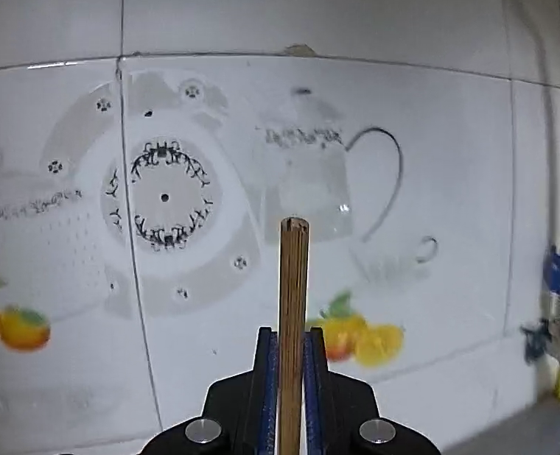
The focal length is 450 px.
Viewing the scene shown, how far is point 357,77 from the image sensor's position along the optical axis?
30.4 centimetres

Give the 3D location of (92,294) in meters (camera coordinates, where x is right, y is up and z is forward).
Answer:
(-0.115, -0.041, 0.259)

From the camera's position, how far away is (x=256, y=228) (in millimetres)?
293

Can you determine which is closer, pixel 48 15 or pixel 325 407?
pixel 325 407

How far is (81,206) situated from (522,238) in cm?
37.9

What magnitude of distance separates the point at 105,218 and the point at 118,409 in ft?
0.42

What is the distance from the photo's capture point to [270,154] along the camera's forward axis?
0.949ft

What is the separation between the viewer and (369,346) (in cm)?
34.2

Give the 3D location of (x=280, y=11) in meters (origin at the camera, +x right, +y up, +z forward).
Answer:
(-0.001, 0.143, 0.276)

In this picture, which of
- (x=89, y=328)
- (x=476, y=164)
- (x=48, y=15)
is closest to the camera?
(x=48, y=15)

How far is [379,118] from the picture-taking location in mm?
315

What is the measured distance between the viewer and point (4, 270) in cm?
23.6

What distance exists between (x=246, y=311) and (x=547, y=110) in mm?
347

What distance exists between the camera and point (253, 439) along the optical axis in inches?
3.22

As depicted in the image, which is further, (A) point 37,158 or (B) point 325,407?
(A) point 37,158

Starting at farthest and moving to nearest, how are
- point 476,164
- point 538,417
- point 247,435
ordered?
point 538,417 > point 476,164 > point 247,435

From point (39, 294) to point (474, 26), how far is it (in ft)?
1.28

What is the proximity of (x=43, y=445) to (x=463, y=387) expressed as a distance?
36.5 cm

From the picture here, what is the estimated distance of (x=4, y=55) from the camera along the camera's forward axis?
21.8 centimetres

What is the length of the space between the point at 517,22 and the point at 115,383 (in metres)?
0.45

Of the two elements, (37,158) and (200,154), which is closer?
(37,158)

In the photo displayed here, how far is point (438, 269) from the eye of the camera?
1.169 feet

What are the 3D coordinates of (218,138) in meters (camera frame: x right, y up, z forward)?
(-0.038, 0.055, 0.275)
